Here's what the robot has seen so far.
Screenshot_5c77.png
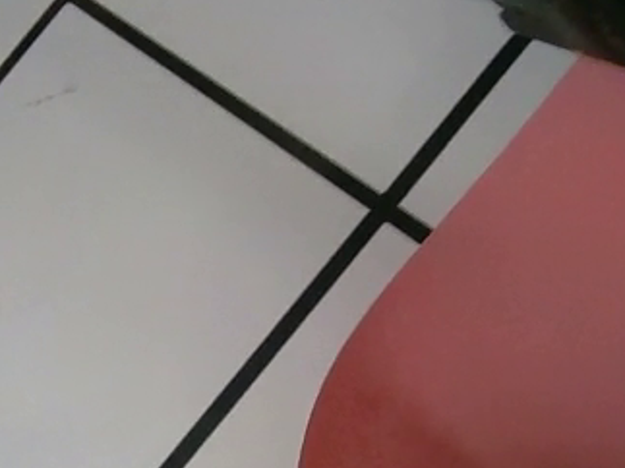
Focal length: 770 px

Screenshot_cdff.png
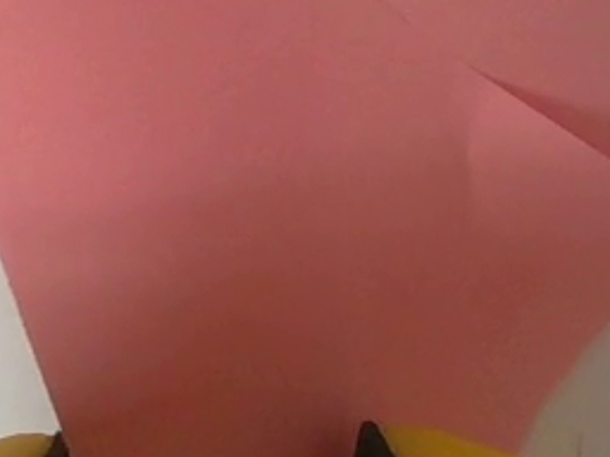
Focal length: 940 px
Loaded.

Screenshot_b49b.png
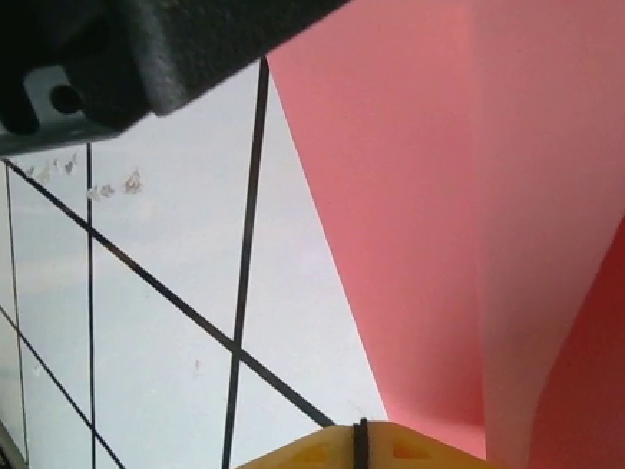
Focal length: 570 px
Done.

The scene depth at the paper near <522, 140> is 9.2 centimeters.
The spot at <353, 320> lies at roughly 12.7 centimeters from the camera.
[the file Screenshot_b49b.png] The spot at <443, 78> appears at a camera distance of 10.1 centimeters.
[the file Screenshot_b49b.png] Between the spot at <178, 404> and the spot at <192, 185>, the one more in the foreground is the spot at <192, 185>.
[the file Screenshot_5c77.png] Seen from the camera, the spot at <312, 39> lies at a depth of 16.5 centimeters.
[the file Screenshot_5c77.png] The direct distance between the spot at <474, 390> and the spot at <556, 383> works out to 1.2 centimeters.
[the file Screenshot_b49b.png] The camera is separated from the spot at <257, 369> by 15.8 centimeters.
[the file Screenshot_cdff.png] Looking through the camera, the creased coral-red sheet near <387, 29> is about 10.8 centimeters away.
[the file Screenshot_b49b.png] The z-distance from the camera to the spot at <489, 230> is 9.8 centimeters.
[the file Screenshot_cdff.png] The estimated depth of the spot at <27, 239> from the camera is 10.5 centimeters.
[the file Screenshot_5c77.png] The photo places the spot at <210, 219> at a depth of 15.7 centimeters.
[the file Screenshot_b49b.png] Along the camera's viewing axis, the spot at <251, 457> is 16.8 centimeters out.
